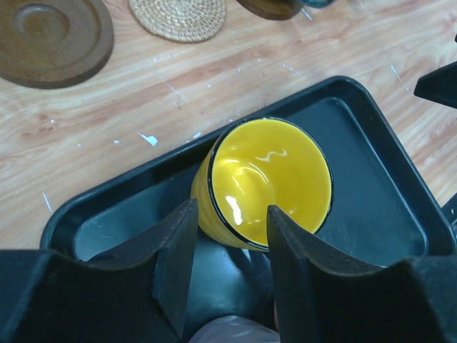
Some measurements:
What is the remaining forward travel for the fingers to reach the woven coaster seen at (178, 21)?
The forward distance from the fingertips along the gripper's axis to the woven coaster seen at (178, 21) is 20.9 cm.
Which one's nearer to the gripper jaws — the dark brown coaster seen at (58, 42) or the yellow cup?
The fingertips lie closer to one of the dark brown coaster seen at (58, 42) and the yellow cup: the yellow cup.
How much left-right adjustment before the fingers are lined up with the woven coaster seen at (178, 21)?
Measured sideways from the fingers, the position of the woven coaster seen at (178, 21) is 5.7 cm to the left.
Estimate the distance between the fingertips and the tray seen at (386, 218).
The Euclidean distance from the gripper fingertips to the tray seen at (386, 218) is 23.3 cm.
